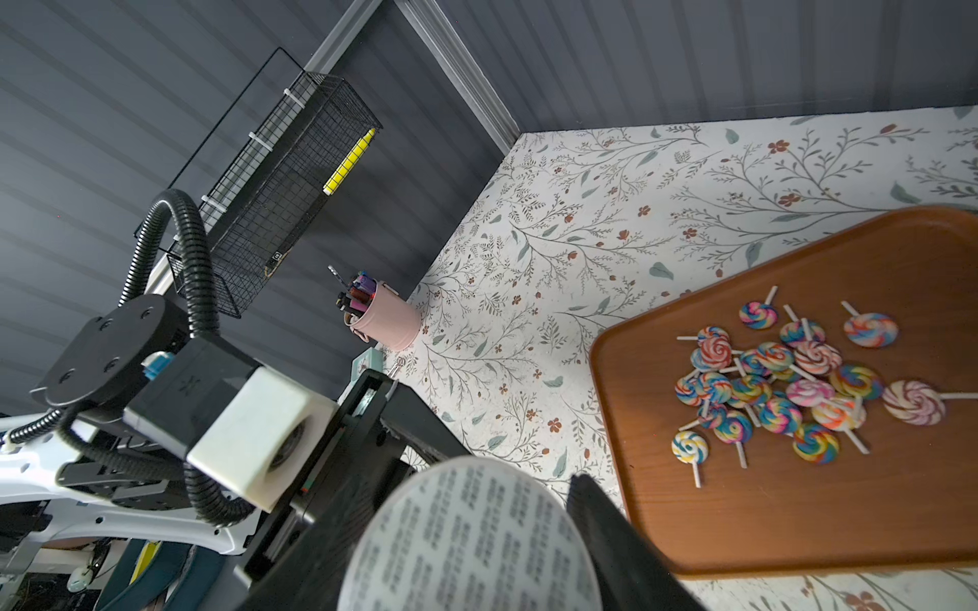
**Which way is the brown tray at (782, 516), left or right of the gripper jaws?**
right

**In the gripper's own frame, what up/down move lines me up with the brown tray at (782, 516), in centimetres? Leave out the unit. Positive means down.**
15.5

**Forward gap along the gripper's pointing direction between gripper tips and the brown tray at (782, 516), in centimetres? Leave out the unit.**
9.7

